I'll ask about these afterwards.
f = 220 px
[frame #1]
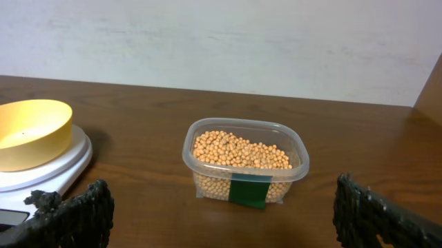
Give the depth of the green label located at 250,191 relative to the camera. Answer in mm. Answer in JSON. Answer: {"estimate_mm": 274}
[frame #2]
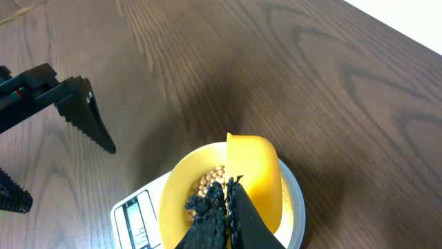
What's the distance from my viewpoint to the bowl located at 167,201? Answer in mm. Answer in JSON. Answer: {"estimate_mm": 211}
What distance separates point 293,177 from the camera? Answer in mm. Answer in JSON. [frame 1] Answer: {"estimate_mm": 251}
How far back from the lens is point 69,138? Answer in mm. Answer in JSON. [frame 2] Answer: {"estimate_mm": 387}
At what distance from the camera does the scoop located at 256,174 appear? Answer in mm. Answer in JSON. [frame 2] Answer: {"estimate_mm": 124}
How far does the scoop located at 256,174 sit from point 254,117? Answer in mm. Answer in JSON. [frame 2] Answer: {"estimate_mm": 201}
